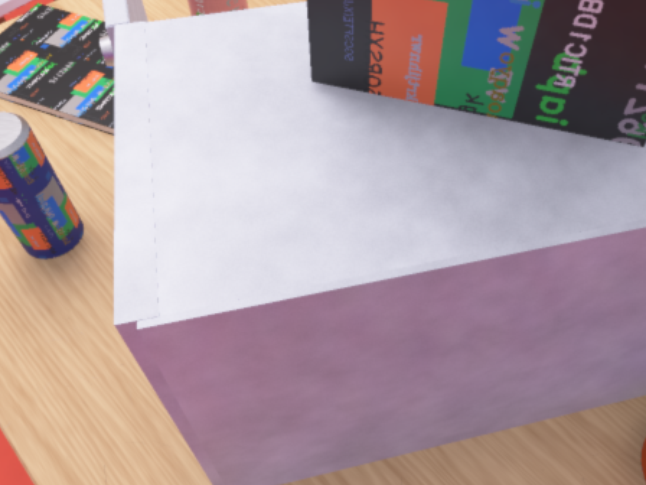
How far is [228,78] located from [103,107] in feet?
1.264

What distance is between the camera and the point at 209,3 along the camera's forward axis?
66.9cm

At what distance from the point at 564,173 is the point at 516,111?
1.56 inches

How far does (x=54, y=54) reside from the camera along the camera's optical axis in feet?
2.377

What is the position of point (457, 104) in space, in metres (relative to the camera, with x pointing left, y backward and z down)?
(-0.068, -0.311, -0.070)

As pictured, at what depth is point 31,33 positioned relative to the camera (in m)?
0.748

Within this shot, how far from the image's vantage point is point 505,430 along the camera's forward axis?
46.9 centimetres

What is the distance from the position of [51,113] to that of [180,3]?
0.755ft

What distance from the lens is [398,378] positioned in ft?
1.137

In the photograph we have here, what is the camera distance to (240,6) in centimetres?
68.7

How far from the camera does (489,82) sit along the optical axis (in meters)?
0.294

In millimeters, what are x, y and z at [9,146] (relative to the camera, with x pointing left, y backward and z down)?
(230, -470, -71)

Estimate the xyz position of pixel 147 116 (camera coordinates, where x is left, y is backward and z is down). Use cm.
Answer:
(8.8, -31.9, -6.4)

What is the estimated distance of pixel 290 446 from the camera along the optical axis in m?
0.396

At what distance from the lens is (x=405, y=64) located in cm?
30.1
